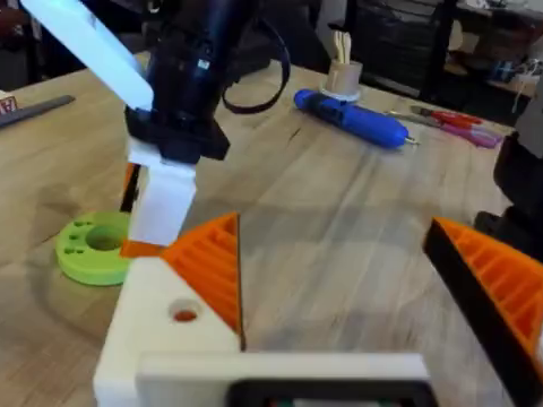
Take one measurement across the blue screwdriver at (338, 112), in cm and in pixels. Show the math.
Physical span ~ 21.8 cm
Edges: (296, 96), (415, 143)
Span in the image = sqrt((415 - 296)**2 + (143 - 96)**2) = 128 px
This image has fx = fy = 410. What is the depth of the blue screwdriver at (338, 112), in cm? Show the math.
Depth = focal length * physical span / span in the image = 410 * 21.8 / 128 = 69.8 cm
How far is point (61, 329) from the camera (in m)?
0.322
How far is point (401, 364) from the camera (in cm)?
9.1
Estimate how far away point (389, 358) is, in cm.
9.2
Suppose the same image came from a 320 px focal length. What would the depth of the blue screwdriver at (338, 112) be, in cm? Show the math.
Depth = focal length * physical span / span in the image = 320 * 21.8 / 128 = 54.5 cm
